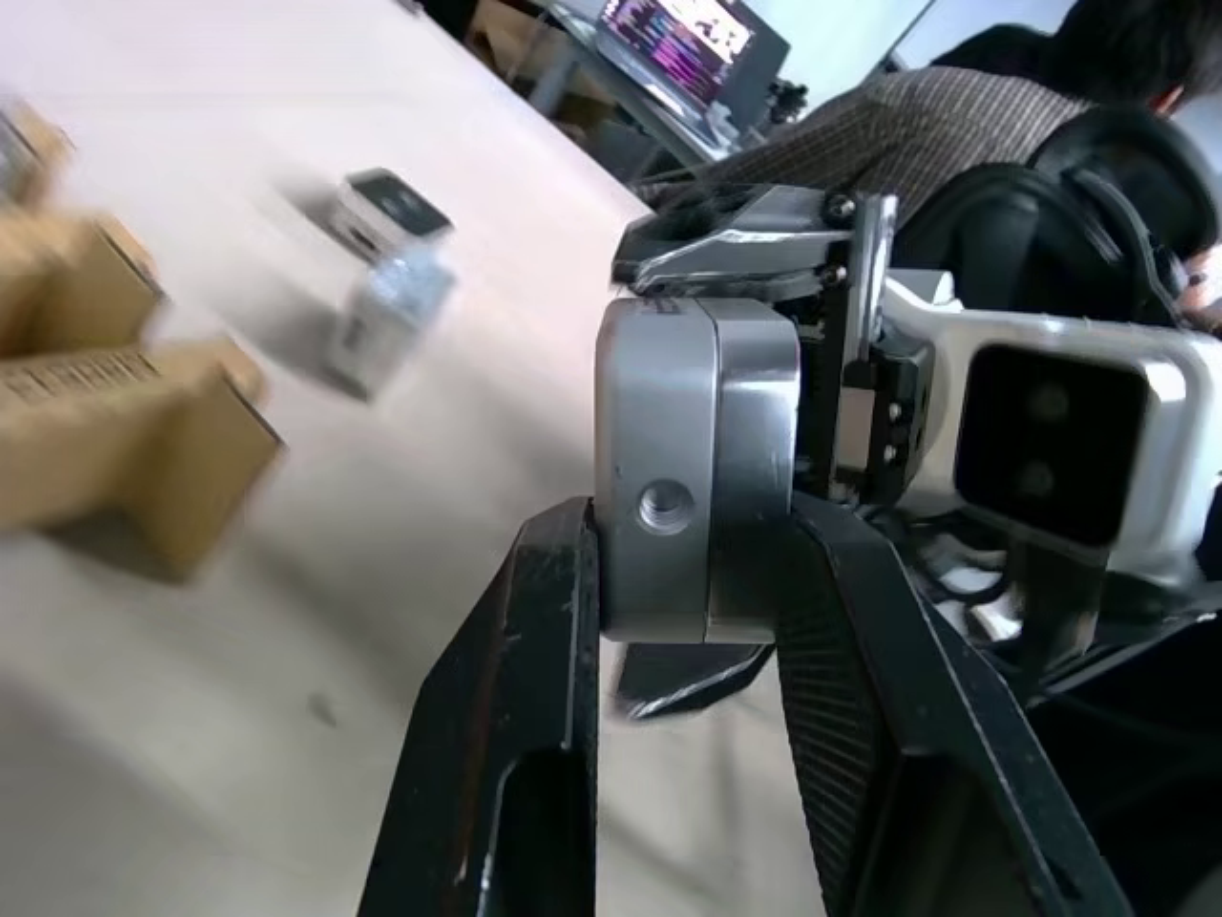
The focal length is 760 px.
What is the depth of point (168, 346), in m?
0.165
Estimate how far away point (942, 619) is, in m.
0.068
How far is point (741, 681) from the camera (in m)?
0.150
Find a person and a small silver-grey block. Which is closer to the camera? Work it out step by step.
Person: pixel (991, 115), depth: about 85.2 cm
Small silver-grey block: pixel (695, 476), depth: about 9.1 cm
Compare the depths: 9.1 < 85.2
Closer to the camera: small silver-grey block
